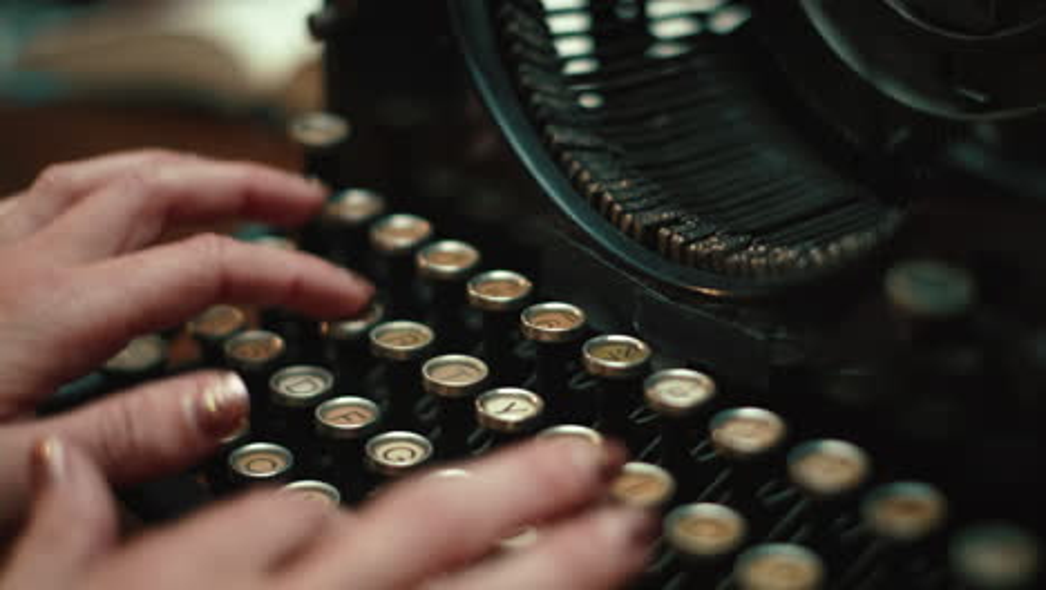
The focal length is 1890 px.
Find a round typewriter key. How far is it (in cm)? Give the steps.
Location: (555, 354)
Endpoints: (550, 302), (559, 421)
Size in the image = √((559 − 550)² + (421 − 302)²) = 119 px
True size ≈ 2.4 cm
Distance = focal length × true size / size in the image = 1890 × 2.4 / 119 = 38.1 cm
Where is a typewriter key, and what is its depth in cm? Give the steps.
Location: (678, 421)
Endpoints: (678, 369), (680, 495)
Size in the image = √((680 − 678)² + (495 − 369)²) = 126 px
True size ≈ 2.4 cm
Distance = focal length × true size / size in the image = 1890 × 2.4 / 126 = 36.0 cm
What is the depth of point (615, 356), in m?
0.374
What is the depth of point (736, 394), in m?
0.370
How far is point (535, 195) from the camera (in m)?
0.401
